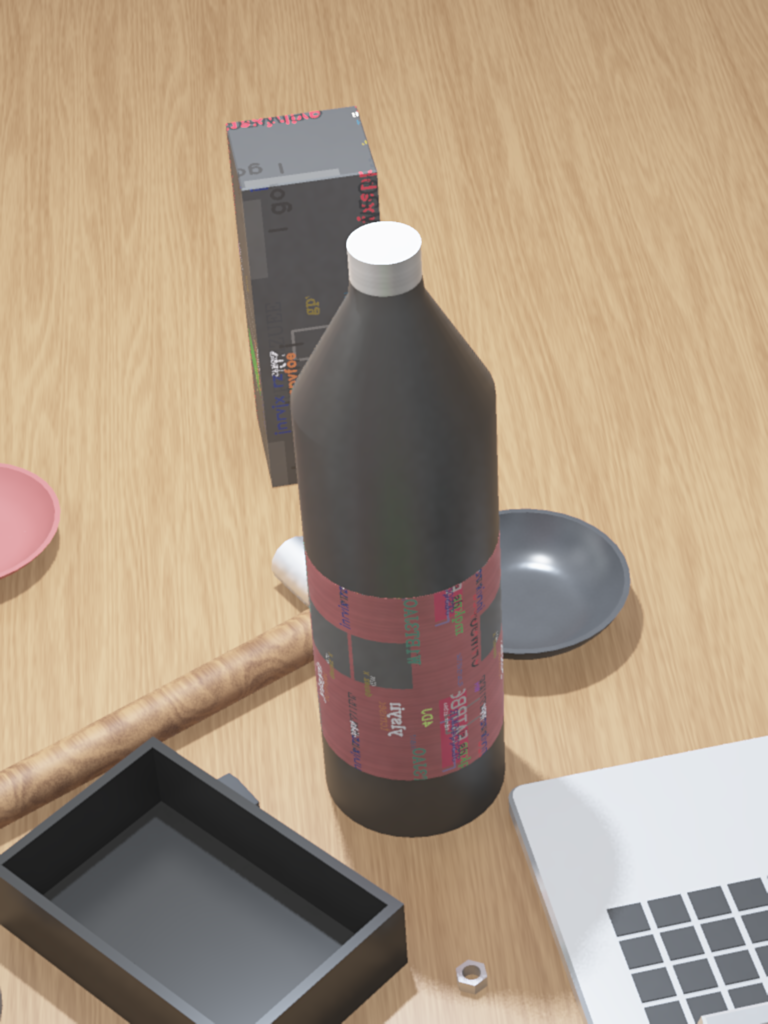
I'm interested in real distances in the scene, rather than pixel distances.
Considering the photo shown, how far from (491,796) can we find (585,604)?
0.143 meters

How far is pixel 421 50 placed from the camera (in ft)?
5.619

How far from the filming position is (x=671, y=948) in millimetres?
1085

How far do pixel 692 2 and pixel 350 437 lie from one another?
0.841m

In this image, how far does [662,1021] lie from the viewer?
1056 millimetres

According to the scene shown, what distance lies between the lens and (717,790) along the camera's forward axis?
1157mm

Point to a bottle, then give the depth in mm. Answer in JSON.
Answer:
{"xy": [402, 549], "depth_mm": 1040}

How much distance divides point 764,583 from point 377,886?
31.0 cm

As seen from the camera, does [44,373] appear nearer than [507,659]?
No

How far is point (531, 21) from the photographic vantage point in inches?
68.33

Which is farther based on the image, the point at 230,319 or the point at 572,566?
the point at 230,319

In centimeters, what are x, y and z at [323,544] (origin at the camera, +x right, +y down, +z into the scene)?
(-2.6, 1.4, 105.8)

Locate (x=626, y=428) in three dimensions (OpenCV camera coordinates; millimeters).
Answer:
(137, -47, 1384)

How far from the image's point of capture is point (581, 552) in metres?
1.284

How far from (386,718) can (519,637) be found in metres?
0.163

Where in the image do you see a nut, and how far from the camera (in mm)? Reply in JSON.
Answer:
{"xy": [471, 970], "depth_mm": 1094}

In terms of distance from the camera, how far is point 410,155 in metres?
1.611

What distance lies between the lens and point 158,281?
1.516 meters

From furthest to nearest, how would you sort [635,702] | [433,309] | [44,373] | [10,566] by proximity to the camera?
1. [44,373]
2. [10,566]
3. [635,702]
4. [433,309]
